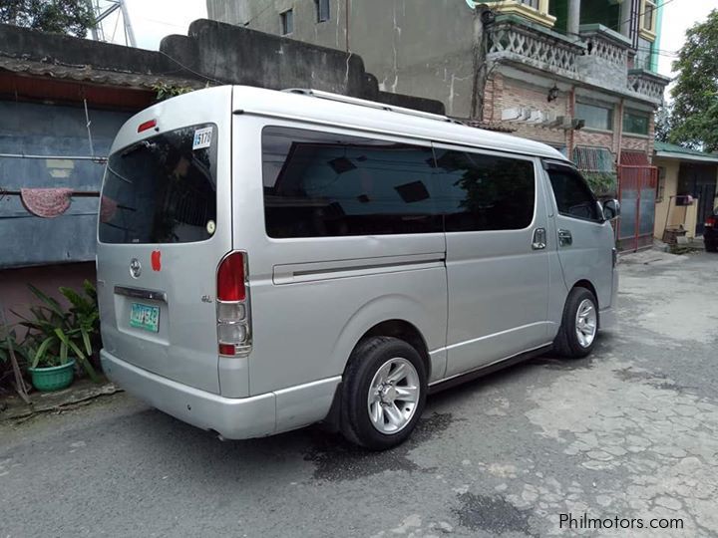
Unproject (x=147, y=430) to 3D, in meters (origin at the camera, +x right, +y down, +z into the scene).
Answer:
(-1.53, 1.17, 3.75)

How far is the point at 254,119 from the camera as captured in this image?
8.84ft

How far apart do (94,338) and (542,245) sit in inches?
162

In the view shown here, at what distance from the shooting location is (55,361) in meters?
4.53

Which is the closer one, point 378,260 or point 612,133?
point 378,260

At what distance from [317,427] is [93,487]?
1369 millimetres

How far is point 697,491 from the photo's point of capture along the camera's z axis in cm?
284

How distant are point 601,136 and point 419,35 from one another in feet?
18.6

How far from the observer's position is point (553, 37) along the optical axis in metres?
11.2

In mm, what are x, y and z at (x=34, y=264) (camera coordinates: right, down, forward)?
(-3163, -44, 5059)

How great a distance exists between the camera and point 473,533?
2521 millimetres

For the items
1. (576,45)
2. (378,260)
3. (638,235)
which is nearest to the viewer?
(378,260)

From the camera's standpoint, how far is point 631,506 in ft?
8.89

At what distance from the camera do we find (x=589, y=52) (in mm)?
12672

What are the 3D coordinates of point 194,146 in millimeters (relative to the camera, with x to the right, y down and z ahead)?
(-878, -653, 2777)

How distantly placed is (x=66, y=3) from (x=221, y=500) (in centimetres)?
1476

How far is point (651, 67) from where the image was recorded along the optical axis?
16.3 metres

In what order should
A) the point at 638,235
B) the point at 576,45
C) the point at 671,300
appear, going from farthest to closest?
1. the point at 638,235
2. the point at 576,45
3. the point at 671,300

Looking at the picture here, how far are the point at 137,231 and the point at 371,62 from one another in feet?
35.8

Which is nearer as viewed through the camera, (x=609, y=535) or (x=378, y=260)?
(x=609, y=535)

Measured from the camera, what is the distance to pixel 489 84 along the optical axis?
1034cm

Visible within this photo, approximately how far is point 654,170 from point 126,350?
15.9 meters
